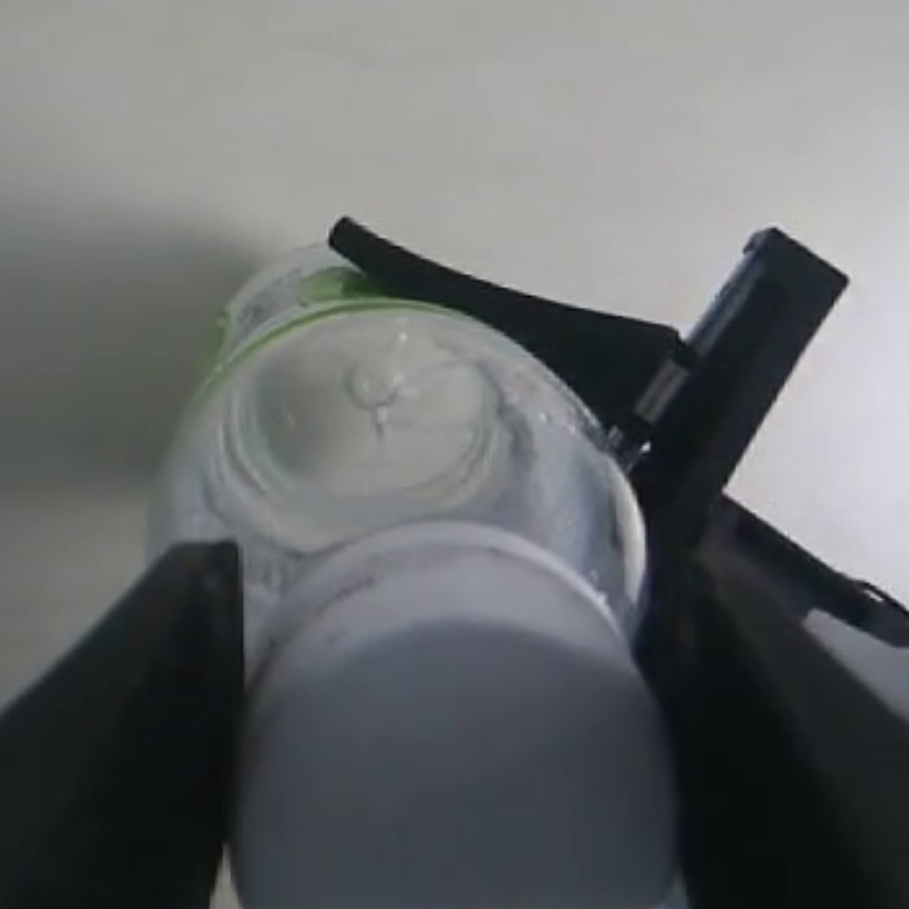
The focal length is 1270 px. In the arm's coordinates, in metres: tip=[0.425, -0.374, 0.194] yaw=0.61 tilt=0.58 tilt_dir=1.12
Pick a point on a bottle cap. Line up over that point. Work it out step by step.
Bottle cap: pixel (451, 752)
Spot straight below the gripper: (17, 372)
Gap right in the picture ~ -0.015 m (measured parallel to the ground, though from here the point appears right of the landing spot)
Gap up in the picture ~ 0.002 m
Picture right, in the arm's axes = (cos(yaw), sin(yaw)) = (cos(0.61), sin(0.61)) = (0.820, 0.573)
Picture up, in the arm's axes = (-sin(yaw), cos(yaw)) = (-0.573, 0.820)
Move = gap right * picture right + gap up * picture up = -0.015 * (0.820, 0.573) + 0.002 * (-0.573, 0.820) = (-0.013, -0.007) m
Target = tip + move = (0.425, -0.374) + (-0.013, -0.007) = (0.412, -0.381) m
Length of the move = sqrt((-0.013)**2 + (-0.007)**2) = 0.015 m
Lined up before moving (within 0.02 m)? 0.015 < 0.02, so yes
